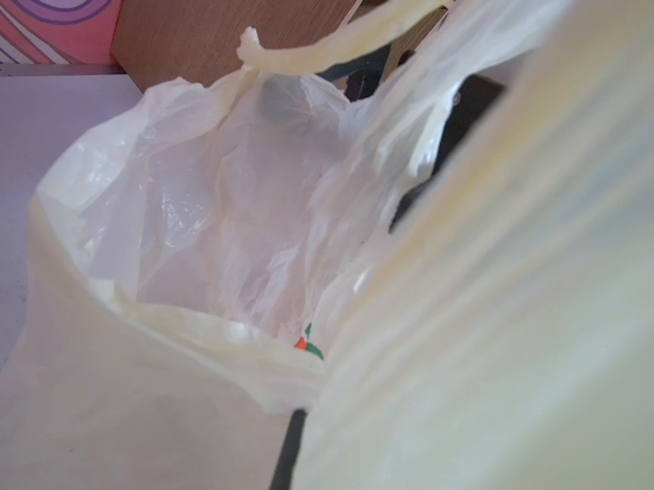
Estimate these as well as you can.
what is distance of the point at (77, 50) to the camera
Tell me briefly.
That's 44.8cm.

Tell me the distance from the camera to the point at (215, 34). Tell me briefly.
It's roughly 39.7cm from the lens.

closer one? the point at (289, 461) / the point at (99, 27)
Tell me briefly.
The nearer one is the point at (289, 461).

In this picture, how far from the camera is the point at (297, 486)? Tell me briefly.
The camera is 7.1cm from the point at (297, 486).

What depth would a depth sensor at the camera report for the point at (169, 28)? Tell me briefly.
It's roughly 42.3cm from the lens.

